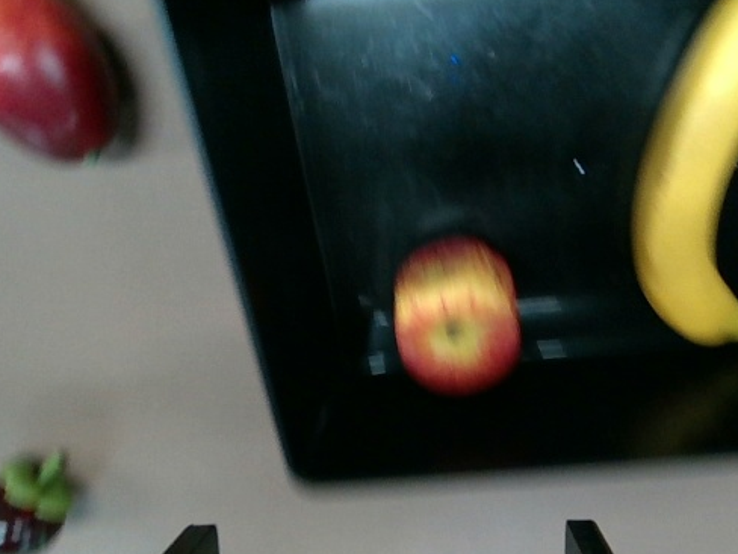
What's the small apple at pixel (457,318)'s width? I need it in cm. 6.1
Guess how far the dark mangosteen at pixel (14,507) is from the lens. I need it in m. 0.381
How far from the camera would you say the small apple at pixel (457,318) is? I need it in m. 0.284
